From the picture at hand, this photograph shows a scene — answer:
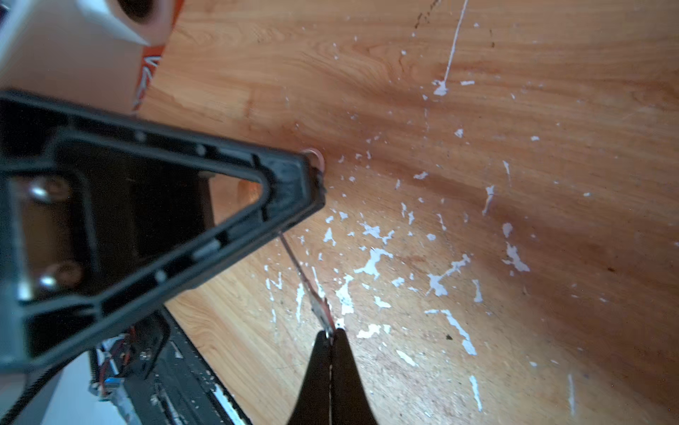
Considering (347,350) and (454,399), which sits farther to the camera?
(454,399)

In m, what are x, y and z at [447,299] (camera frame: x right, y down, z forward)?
(0.088, 0.067, 0.180)

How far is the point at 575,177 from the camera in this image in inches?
6.32

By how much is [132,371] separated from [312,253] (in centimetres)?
31.6

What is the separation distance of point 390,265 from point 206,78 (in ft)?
1.330

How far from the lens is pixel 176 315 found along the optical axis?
12.36 inches

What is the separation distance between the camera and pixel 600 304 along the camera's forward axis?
0.472ft

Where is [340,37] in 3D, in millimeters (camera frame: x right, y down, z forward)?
(10, -186, 281)

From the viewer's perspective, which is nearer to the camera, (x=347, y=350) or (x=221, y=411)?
(x=347, y=350)

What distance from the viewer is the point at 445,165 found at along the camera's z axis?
0.655 ft

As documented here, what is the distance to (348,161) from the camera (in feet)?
0.797

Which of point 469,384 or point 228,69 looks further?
point 228,69

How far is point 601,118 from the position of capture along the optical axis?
161 millimetres

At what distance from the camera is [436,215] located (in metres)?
0.195

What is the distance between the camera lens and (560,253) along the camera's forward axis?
0.157m

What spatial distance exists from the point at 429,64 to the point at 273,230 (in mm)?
230

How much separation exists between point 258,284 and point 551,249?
0.257 meters

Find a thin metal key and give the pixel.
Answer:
[313,294]
